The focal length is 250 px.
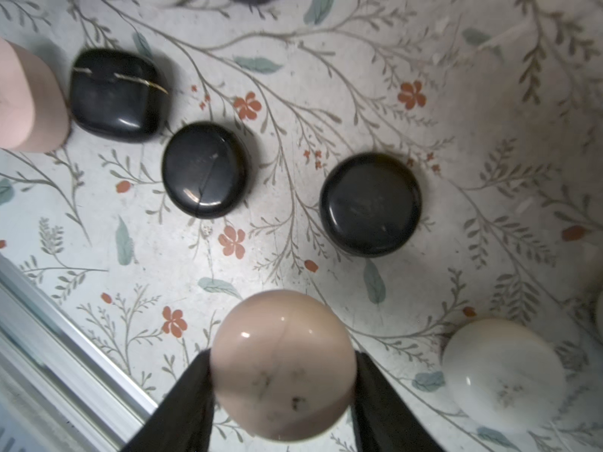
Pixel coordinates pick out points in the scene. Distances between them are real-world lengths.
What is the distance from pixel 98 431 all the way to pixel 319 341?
0.652 feet

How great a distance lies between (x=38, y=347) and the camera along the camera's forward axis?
16.6 centimetres

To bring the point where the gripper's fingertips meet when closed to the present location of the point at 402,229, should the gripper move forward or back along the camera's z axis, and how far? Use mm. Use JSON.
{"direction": "forward", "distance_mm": 27}

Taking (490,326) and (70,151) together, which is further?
(70,151)

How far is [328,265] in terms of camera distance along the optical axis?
0.15 m

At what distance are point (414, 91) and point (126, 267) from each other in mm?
194

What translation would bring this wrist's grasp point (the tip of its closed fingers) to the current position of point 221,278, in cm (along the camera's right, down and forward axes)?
(-4.3, -1.9, 5.6)

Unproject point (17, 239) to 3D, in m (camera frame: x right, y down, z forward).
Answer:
(-0.193, 0.009, 0.159)

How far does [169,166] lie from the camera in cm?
12.6

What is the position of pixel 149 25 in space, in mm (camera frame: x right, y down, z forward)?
(-89, -110, 141)

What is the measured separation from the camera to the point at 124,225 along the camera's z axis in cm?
15.3

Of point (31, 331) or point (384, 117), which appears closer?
point (384, 117)

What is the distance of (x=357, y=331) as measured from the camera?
5.89 inches

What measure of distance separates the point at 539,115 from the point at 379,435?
0.15 m

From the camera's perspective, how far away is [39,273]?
0.526 feet

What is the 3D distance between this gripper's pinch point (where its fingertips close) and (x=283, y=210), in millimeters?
76

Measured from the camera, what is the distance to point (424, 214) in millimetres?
141

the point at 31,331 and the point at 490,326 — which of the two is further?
the point at 31,331

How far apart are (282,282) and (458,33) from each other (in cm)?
15.2

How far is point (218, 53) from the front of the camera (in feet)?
0.46

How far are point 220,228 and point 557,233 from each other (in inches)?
7.00

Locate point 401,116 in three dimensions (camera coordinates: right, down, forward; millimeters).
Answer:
(52, -54, 137)

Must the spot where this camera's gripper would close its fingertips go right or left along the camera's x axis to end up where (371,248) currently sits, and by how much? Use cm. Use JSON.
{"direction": "right", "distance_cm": 3.9}

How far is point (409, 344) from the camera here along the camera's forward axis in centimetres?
14.8

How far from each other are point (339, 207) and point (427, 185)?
0.05 m
